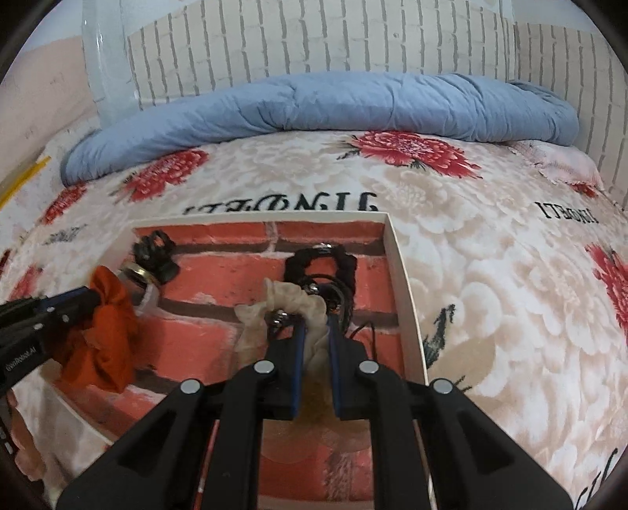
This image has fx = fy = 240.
How far apart are the cream scrunchie at pixel column 290, row 297 and the surface at column 280, row 119 in real space, point to point? Reply in plain English. I get 55.6 centimetres.
Any idea how far the surface at column 391, row 119 is from the surface at column 295, row 277? Reply in plain English. Straight line: 51.2 centimetres.
Depth estimate for the surface at column 391, row 119, please. Reply in plain English. Its depth is about 50.8 centimetres.
How far does the camera sit from the surface at column 276, row 314? Reply in plain English. The depth is 11.2 centimetres.
Distance of the surface at column 276, row 314 relative to the surface at column 351, row 251? Reply in plain English. That's roughly 14.2 centimetres.
Give the depth of the cream scrunchie at pixel column 290, row 297 relative to the camera. Reply in plain English. The camera is 11.6 centimetres from the cream scrunchie at pixel column 290, row 297.
Report the depth value at the surface at column 351, row 251. Reply in plain English. It's about 23.8 centimetres away.
